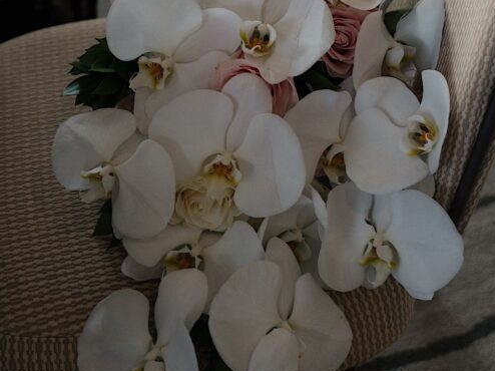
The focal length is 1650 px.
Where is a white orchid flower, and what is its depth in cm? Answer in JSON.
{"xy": [145, 357], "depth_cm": 105.5}
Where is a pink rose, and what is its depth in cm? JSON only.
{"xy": [276, 88], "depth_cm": 109.2}
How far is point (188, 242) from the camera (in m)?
1.078
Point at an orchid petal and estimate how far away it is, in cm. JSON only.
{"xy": [245, 312], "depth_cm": 104.5}
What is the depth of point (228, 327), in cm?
104.4
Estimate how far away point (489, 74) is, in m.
1.036
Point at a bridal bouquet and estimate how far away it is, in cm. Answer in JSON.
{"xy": [254, 169], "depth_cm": 106.0}
